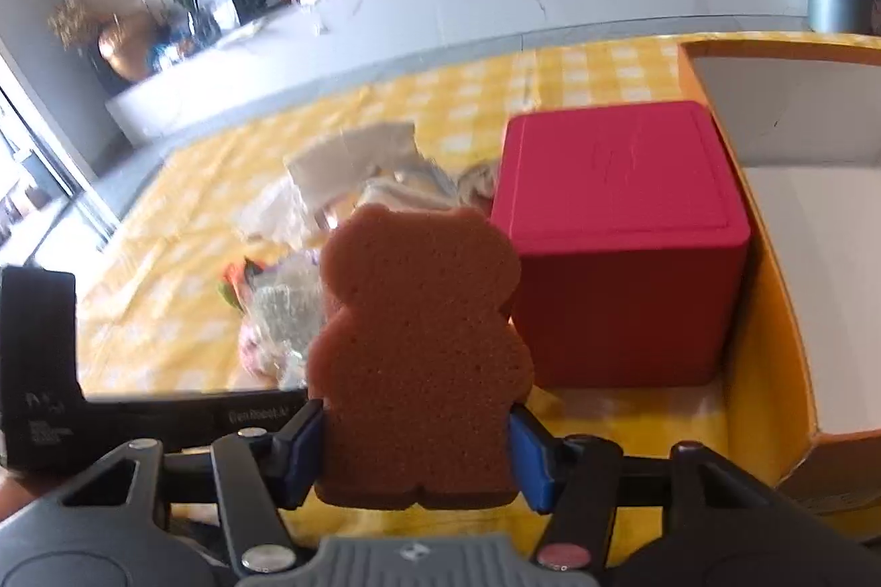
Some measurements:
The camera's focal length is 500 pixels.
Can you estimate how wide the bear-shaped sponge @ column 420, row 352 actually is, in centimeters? 5.8cm
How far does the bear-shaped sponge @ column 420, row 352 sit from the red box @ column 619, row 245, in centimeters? 10.8cm
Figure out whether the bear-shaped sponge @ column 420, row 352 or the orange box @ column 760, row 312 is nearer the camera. the bear-shaped sponge
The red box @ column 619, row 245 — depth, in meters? 0.192m
